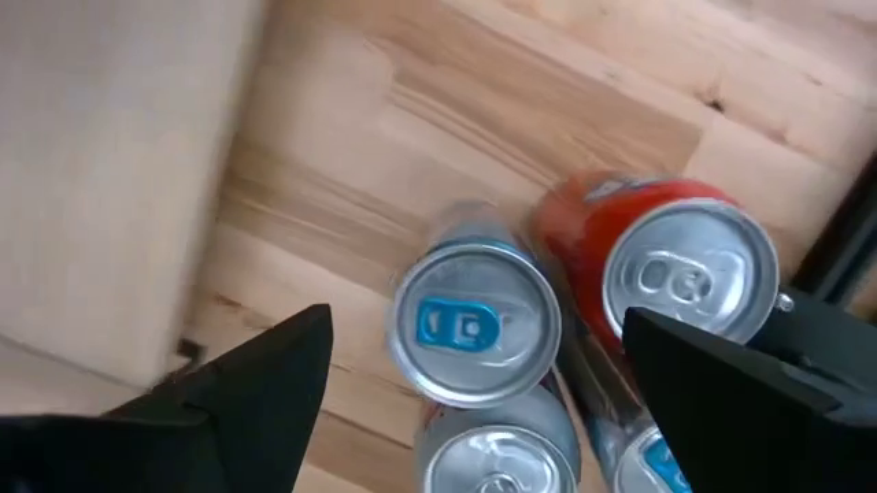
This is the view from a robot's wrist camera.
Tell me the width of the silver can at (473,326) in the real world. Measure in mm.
52 mm
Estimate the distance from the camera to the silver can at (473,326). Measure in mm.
135 mm
